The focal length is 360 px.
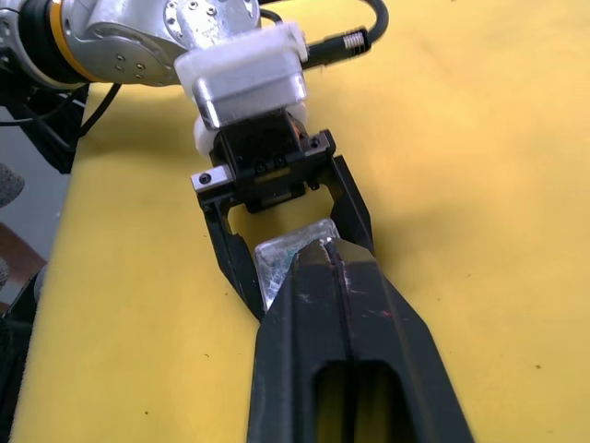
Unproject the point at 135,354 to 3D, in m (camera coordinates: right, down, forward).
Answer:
(-0.085, 0.073, 0.190)

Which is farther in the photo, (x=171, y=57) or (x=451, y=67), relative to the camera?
(x=451, y=67)

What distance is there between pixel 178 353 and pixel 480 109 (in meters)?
0.249

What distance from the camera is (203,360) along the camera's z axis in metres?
0.182

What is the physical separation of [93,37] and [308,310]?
23.9 centimetres

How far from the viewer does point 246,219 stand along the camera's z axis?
0.741 ft

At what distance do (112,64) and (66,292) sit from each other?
0.148m

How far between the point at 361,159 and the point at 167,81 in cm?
14.2

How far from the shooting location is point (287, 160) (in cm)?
18.6

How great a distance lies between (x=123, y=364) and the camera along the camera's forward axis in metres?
0.189

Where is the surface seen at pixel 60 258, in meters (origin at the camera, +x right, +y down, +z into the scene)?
(-0.156, 0.027, 0.238)

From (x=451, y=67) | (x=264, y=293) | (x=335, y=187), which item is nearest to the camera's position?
(x=264, y=293)

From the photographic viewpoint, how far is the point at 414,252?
195mm

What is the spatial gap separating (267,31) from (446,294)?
0.480 ft

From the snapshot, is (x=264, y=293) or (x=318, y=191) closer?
(x=264, y=293)

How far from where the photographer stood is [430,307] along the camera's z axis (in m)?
0.178

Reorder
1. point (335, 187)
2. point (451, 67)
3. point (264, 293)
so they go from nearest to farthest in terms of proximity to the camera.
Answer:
point (264, 293)
point (335, 187)
point (451, 67)

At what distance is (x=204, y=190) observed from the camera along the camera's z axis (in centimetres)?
18.9

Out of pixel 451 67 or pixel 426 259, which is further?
pixel 451 67

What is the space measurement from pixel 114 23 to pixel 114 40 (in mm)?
10

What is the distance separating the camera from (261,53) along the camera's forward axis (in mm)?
136

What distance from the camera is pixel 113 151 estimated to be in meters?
0.287

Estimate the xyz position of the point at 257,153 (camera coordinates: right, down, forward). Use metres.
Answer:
(-0.019, -0.033, 0.185)
